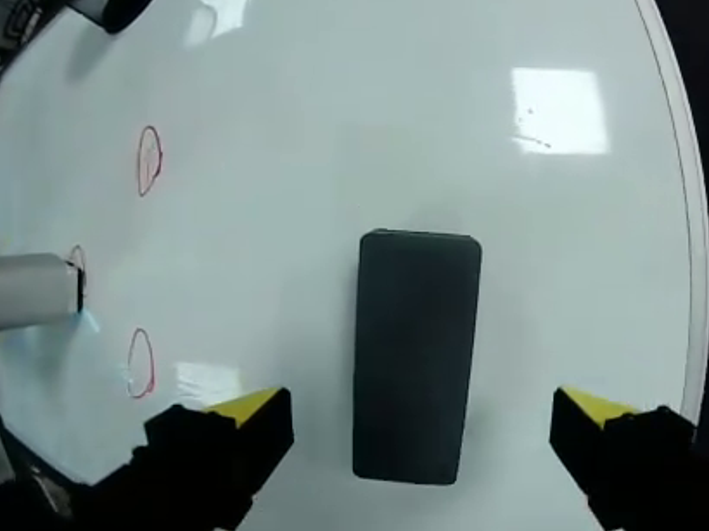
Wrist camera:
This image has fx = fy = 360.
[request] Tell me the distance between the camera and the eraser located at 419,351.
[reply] 0.134m
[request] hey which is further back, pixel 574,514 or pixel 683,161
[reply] pixel 574,514
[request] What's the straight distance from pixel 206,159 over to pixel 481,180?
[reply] 0.158m
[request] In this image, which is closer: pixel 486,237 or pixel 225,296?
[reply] pixel 486,237
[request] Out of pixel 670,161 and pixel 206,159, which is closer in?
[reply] pixel 670,161
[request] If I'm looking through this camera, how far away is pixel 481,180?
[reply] 0.165m
